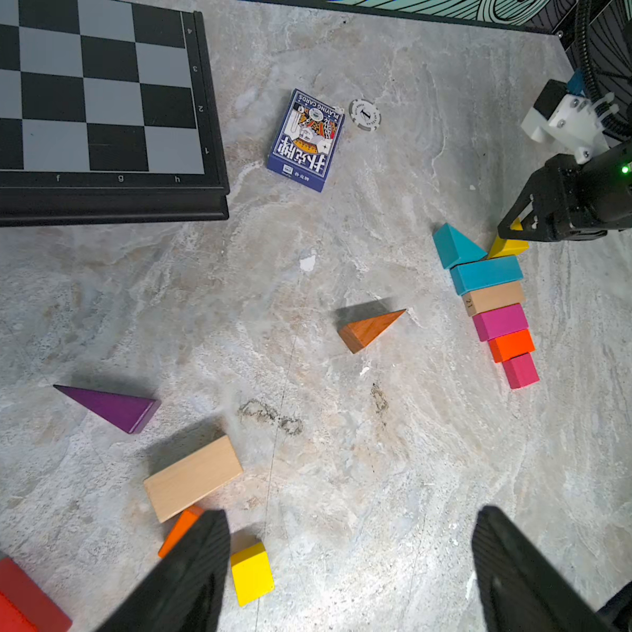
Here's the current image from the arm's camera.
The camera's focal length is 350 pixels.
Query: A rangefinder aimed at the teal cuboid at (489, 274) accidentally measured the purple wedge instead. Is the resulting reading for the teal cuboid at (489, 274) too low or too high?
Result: too low
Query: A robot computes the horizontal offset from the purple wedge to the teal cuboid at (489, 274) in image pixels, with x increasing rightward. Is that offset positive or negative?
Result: positive
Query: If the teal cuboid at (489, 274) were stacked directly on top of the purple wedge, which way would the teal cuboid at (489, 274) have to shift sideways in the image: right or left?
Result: left
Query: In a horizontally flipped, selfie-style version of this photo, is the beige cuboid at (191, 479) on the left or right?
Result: right
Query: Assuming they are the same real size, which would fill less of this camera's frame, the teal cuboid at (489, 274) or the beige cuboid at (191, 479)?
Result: the teal cuboid
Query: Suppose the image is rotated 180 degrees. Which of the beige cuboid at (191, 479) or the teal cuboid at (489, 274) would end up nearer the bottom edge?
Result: the teal cuboid
